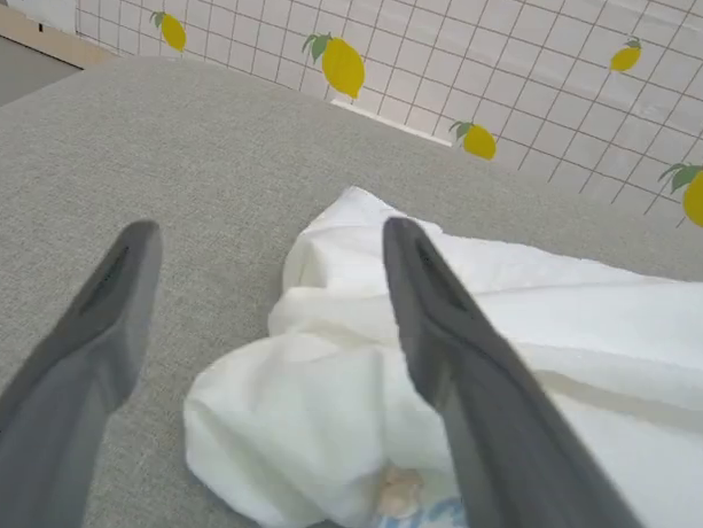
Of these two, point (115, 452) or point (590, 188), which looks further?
point (590, 188)

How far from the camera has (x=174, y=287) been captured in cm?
26.4

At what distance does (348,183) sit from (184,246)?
129 millimetres

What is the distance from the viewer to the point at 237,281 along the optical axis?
27.8 cm

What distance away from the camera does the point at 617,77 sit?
2.840 feet

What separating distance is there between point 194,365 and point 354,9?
81.6 centimetres

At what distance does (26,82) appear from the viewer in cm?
106.0

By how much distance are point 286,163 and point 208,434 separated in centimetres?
22.0

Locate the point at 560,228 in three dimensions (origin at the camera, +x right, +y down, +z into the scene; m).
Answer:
(0.136, -0.025, 0.402)

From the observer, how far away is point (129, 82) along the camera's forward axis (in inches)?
16.28

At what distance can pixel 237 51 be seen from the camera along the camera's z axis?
3.286 ft

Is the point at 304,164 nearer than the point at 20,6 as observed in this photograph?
Yes

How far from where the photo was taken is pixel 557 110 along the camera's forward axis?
0.92 metres

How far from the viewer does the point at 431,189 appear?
39.7 centimetres

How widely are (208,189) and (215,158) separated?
1.44 inches

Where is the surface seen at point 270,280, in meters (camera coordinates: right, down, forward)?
(-0.041, 0.008, 0.286)

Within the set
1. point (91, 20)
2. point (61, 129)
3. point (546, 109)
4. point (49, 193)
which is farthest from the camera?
point (91, 20)
